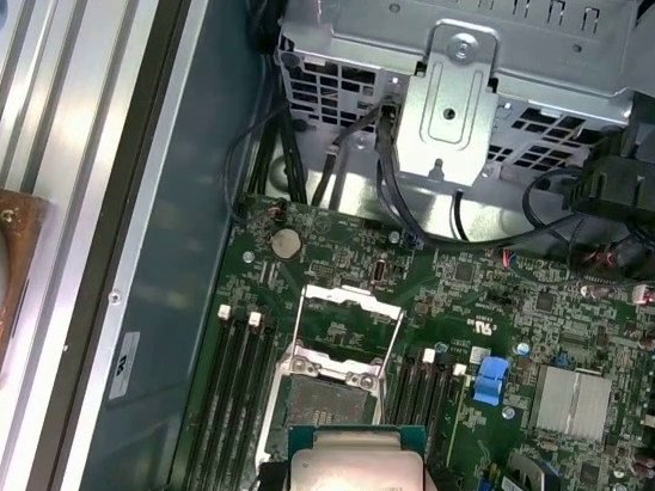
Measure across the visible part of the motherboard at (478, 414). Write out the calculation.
True span ≈ 30.2 cm
Edges: (201, 353), (641, 450)
Apparent span = √((641 - 201)² + (450 - 353)²) = 451 px
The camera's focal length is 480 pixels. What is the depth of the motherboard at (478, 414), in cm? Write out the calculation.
Distance from the camera = focal length · true span / apparent span = 480 · 30.2 / 451 = 32.1 cm
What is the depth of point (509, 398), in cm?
31.7
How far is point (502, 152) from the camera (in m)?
0.320
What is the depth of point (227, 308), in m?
0.305
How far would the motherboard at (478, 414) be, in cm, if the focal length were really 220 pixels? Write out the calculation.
Distance from the camera = focal length · true span / apparent span = 220 · 30.2 / 451 = 14.7 cm
